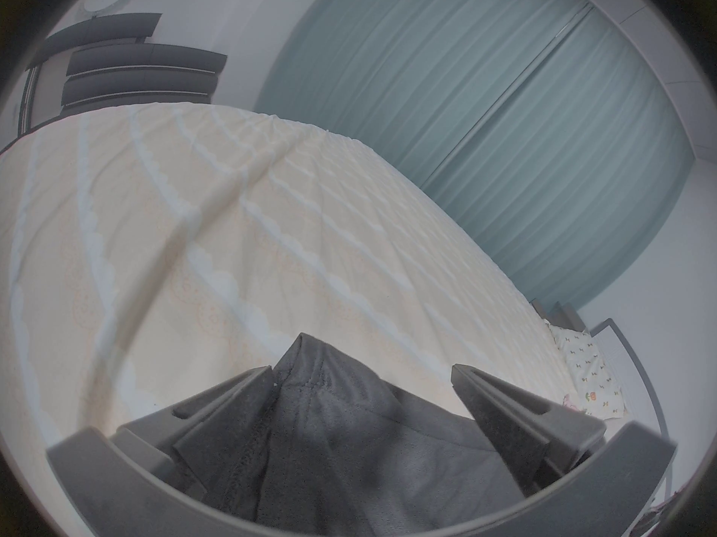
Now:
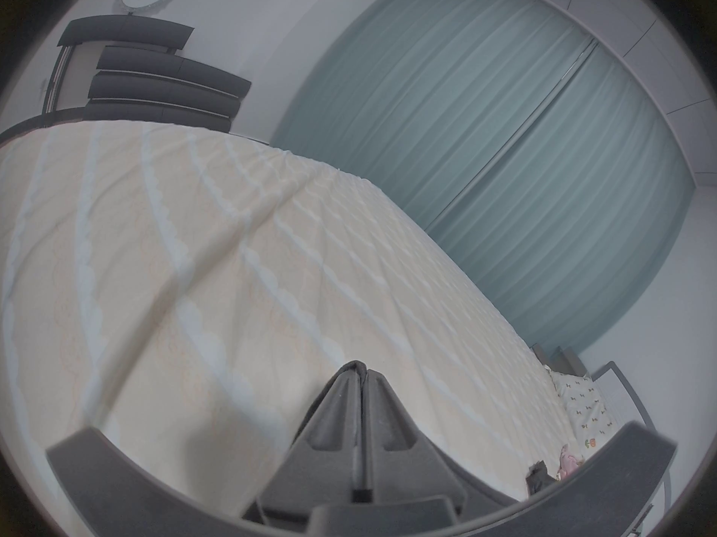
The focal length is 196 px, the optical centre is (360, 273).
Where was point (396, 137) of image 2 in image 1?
[384, 96]
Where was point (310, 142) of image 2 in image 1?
[294, 109]
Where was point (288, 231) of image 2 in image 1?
[285, 186]
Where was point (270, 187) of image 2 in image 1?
[261, 149]
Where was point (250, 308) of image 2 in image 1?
[257, 249]
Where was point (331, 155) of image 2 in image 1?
[317, 120]
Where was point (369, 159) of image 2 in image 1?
[357, 120]
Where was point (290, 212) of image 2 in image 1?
[284, 169]
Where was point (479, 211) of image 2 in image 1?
[473, 167]
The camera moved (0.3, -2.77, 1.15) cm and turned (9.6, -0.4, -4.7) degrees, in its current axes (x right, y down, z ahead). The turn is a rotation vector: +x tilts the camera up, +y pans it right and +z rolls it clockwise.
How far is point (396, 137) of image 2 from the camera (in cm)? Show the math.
In image 1: (384, 96)
Lens distortion: too large to triangulate
Depth by eye ≈ 120.4 cm
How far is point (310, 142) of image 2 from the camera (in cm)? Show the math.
In image 1: (294, 109)
Lens distortion: too large to triangulate
Depth by eye ≈ 147.9 cm
